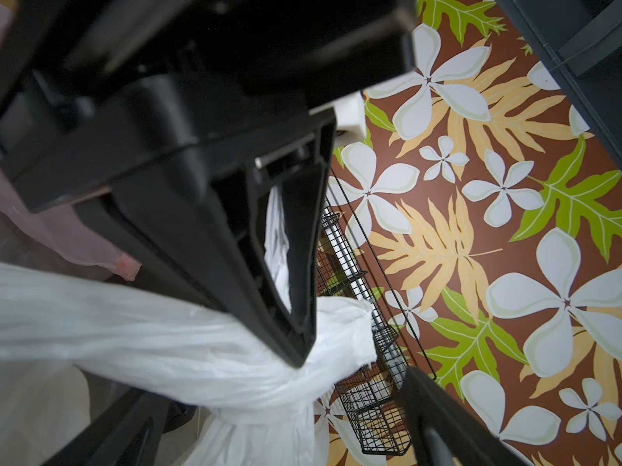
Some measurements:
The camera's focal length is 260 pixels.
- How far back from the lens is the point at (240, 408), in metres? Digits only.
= 0.078
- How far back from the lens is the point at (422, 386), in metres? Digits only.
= 0.087
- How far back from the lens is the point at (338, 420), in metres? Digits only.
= 0.553
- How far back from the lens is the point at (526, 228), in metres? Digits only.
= 0.565
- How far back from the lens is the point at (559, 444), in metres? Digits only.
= 0.529
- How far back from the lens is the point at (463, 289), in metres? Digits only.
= 0.562
